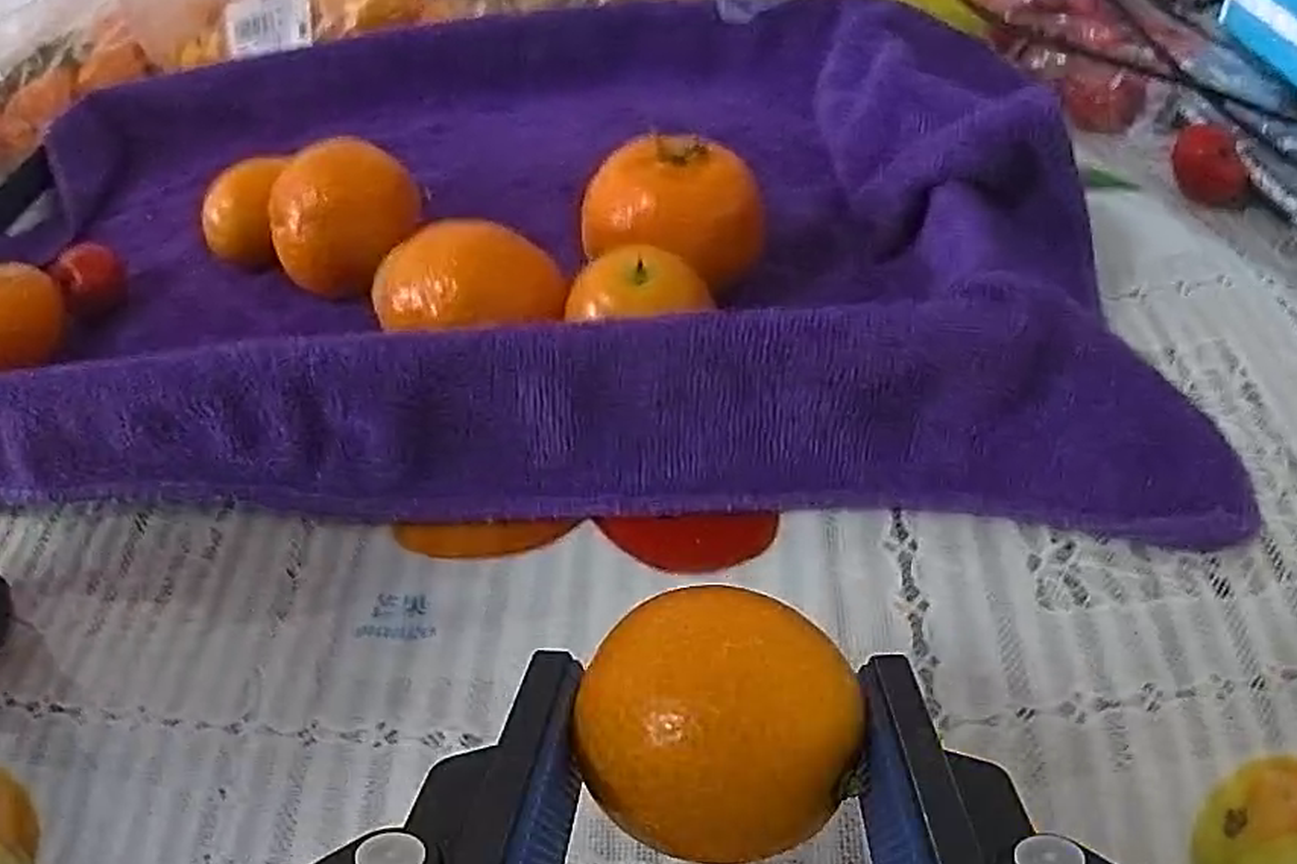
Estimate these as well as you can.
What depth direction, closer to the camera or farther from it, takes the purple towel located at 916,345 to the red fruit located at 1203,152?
Farther
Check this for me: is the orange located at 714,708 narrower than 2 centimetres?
No
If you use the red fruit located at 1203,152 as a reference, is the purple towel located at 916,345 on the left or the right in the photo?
Left
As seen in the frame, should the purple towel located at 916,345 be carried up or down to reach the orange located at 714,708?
Down
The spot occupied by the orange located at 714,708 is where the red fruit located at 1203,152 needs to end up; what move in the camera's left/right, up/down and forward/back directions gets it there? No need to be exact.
Left: 16 centimetres, down: 12 centimetres, back: 17 centimetres
